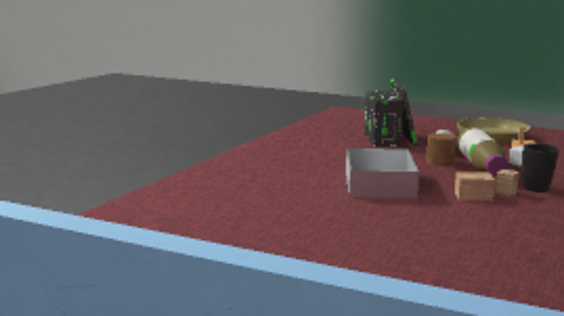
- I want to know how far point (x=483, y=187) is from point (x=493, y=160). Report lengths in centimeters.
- 8.2 cm
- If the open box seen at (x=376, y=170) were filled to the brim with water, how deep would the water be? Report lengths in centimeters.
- 3.4 cm
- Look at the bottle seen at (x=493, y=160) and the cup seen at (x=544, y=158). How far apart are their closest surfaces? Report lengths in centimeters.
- 2.0 cm
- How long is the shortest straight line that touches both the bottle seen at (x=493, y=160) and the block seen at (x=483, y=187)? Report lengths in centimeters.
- 4.6 cm
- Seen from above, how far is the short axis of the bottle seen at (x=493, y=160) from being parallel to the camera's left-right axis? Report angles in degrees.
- 1°
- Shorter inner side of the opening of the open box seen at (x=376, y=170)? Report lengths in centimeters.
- 8.5 cm
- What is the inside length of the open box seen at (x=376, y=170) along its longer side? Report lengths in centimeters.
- 11.0 cm
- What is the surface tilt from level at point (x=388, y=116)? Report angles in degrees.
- 90°
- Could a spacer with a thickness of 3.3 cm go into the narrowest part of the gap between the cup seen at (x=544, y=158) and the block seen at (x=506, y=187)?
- No
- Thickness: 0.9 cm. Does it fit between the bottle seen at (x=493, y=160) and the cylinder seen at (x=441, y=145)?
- Yes
